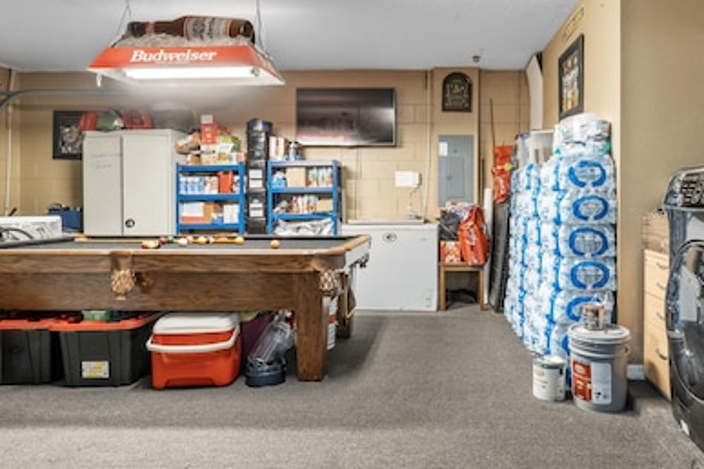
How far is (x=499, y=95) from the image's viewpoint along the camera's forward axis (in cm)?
599

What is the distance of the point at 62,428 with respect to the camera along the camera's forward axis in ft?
9.34

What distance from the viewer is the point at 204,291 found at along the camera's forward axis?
331cm

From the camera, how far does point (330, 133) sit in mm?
6268

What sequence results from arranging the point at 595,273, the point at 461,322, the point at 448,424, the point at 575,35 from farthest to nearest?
1. the point at 461,322
2. the point at 575,35
3. the point at 595,273
4. the point at 448,424

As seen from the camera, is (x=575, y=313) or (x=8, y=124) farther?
(x=8, y=124)

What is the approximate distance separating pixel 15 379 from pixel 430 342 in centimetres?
255

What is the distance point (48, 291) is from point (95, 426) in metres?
1.04

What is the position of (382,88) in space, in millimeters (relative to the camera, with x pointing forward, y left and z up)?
(6129, -368, 1676)

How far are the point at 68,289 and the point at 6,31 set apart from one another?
10.1ft

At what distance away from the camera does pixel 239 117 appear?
650 centimetres

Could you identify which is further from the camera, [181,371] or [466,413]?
[181,371]

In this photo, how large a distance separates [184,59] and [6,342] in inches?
74.6

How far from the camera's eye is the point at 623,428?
8.05 ft

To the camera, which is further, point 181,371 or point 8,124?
point 8,124

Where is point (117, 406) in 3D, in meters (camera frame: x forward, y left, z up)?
(3.10, 1.16, -0.85)

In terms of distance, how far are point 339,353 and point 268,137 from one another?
3058 millimetres

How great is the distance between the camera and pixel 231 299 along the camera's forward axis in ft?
10.8

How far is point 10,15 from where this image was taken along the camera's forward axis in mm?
4718

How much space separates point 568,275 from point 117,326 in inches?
102

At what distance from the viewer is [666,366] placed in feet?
8.63

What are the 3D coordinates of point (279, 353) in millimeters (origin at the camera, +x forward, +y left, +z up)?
(3377, 395, -675)

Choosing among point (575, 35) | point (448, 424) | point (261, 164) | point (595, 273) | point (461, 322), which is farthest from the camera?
point (261, 164)
